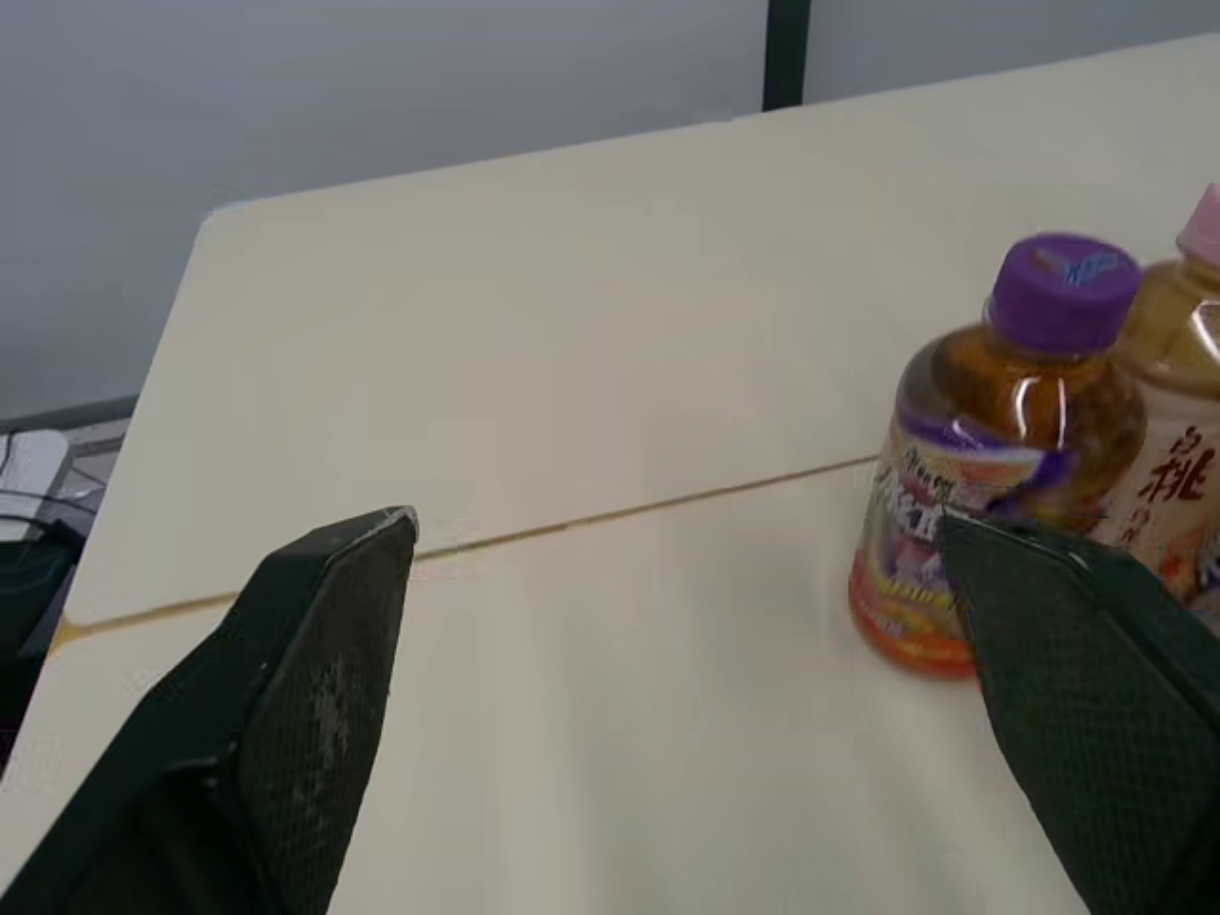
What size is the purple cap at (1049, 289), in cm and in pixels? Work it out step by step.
Actual span ~ 2.8 cm
Opposite edges: (999, 271), (1122, 317)
Span in pixels = sqrt((1122 - 999)**2 + (317 - 271)**2) = 131 px
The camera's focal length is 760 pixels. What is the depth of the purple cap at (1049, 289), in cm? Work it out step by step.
Distance = focal length * actual span / span in pixels = 760 * 2.8 / 131 = 16.2 cm
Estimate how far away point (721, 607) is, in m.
0.297
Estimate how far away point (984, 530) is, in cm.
9.1
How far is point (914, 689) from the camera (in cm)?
26.8
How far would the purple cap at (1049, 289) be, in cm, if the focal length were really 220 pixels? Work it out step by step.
Distance = focal length * actual span / span in pixels = 220 * 2.8 / 131 = 4.7 cm
